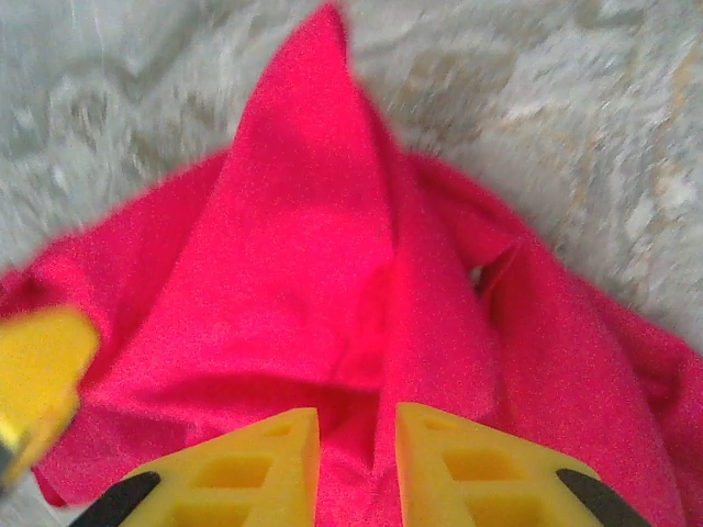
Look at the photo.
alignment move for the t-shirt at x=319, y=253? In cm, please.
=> left 1.3 centimetres, then up 1.1 centimetres
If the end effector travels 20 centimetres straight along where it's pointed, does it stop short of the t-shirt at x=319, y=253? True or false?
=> false
